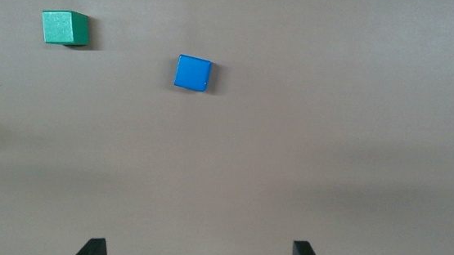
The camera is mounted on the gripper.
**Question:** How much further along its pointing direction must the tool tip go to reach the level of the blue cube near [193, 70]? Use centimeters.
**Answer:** about 35.3 cm

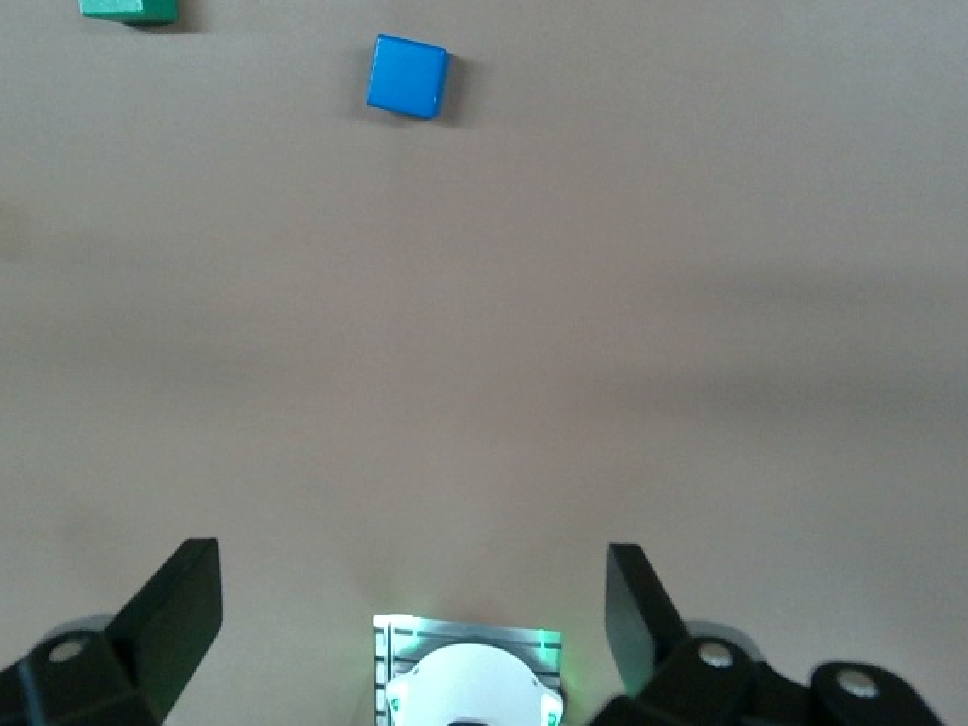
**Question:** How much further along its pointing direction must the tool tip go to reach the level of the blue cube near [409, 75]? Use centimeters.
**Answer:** about 33.3 cm

